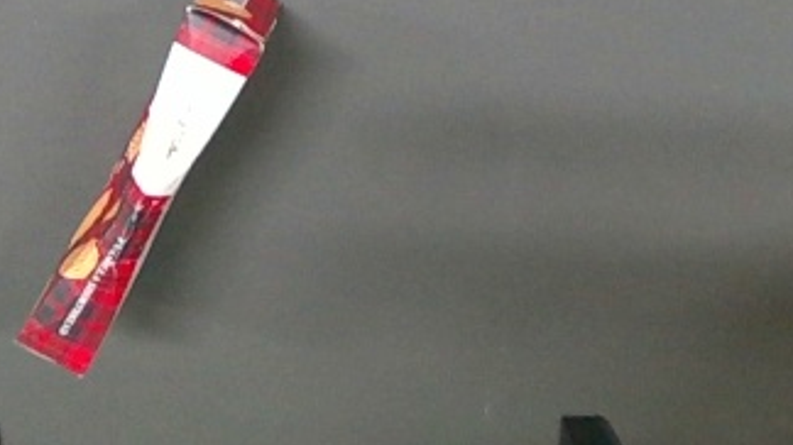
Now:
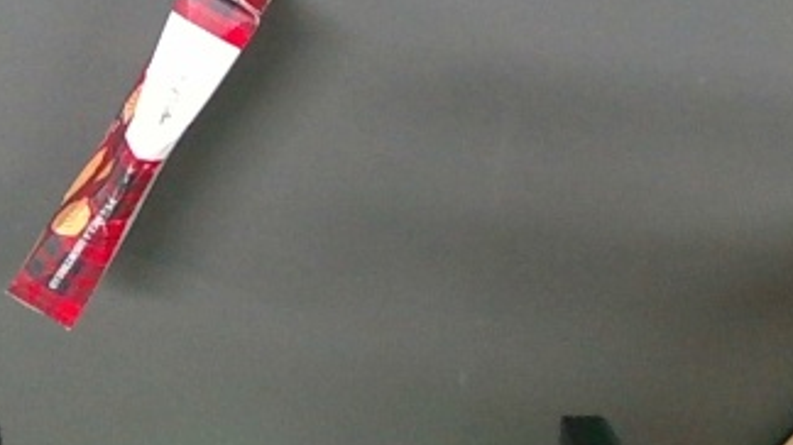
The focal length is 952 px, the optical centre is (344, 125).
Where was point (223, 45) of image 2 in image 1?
[228, 74]
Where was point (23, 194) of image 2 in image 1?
[28, 242]
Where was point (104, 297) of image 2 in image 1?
[116, 341]
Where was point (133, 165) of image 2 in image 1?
[141, 202]
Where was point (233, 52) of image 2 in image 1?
[238, 81]
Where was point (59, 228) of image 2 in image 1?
[68, 272]
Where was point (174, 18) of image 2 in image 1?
[177, 49]
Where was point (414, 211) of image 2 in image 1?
[429, 237]
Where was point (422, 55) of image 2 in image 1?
[429, 76]
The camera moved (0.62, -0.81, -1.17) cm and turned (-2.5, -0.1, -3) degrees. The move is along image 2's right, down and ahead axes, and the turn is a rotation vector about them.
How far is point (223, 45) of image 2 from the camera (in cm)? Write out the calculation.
Match in image 1: (228, 74)
Lens distortion: small
Corrected for the turn = (228, 74) rotated by (2.5, 0.1, 3) degrees = (233, 26)
Shift in y = 26 − 45 = -19 px
Pixels from centre = 26 − 125 = -99 px
Depth = (focal length × move down − pixels from centre × move ahead) ÷ shift = (952 × (-0.81) − (-99) × (-1.17)) ÷ (-19) = (-771.12 − 115.83) ÷ (-19) = -886.95 ÷ (-19) = 46.7 cm
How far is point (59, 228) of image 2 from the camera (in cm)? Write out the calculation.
Match in image 1: (68, 272)
Lens distortion: small
Corrected for the turn = (68, 272) rotated by (2.5, 0.1, 3) degrees = (65, 215)
Shift in y = 215 − 228 = -13 px
Pixels from centre = 215 − 125 = 90 px
Depth = (focal length × move down − pixels from centre × move ahead) ÷ shift = (952 × (-0.81) − 90 × (-1.17)) ÷ (-13) = (-771.12 − (-105.3)) ÷ (-13) = -665.82 ÷ (-13) = 51.2 cm
